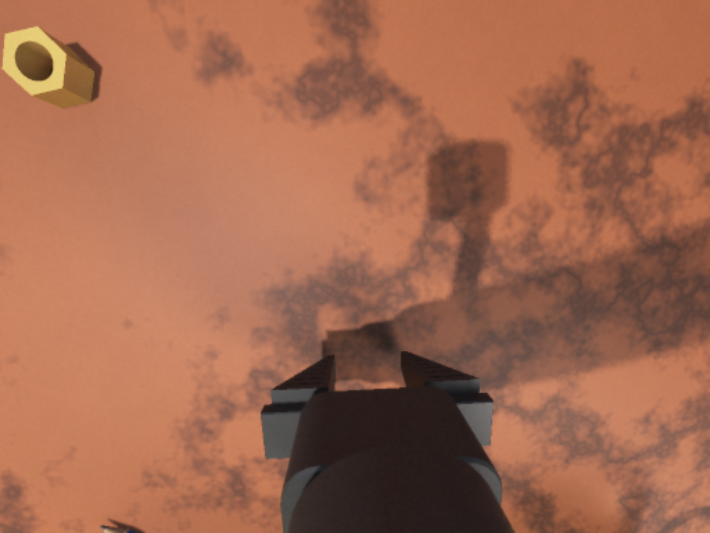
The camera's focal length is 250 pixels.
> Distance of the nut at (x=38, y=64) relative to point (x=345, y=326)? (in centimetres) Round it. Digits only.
21
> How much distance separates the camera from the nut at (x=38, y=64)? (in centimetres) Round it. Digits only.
12
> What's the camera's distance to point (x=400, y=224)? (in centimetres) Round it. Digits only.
15
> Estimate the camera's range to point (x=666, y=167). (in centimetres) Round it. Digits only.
15
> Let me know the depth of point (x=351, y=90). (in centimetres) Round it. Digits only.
14
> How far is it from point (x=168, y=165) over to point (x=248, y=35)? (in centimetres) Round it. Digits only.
8
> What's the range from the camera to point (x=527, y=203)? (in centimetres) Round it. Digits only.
15
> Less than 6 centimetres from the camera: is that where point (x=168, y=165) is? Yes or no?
No.
